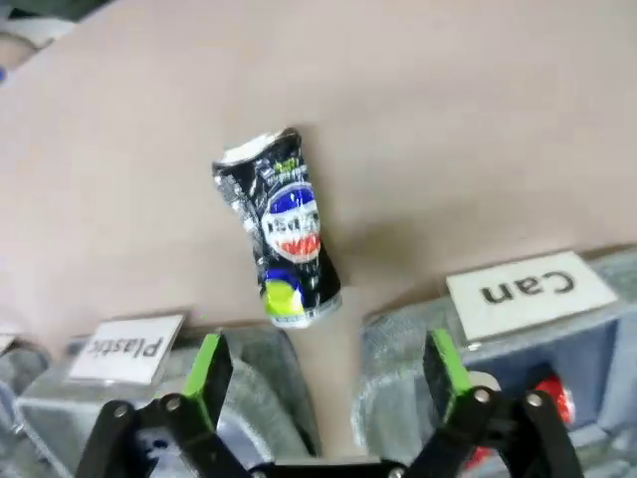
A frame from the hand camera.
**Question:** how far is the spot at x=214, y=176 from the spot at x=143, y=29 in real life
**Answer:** 16.6 centimeters

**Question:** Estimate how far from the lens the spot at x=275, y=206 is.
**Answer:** 22.9 centimeters

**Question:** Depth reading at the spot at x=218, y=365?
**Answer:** 13.4 centimeters

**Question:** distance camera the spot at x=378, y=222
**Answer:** 26.2 centimeters

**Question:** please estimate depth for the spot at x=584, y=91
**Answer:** 20.7 centimeters

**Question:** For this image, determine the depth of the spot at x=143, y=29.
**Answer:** 24.7 centimeters

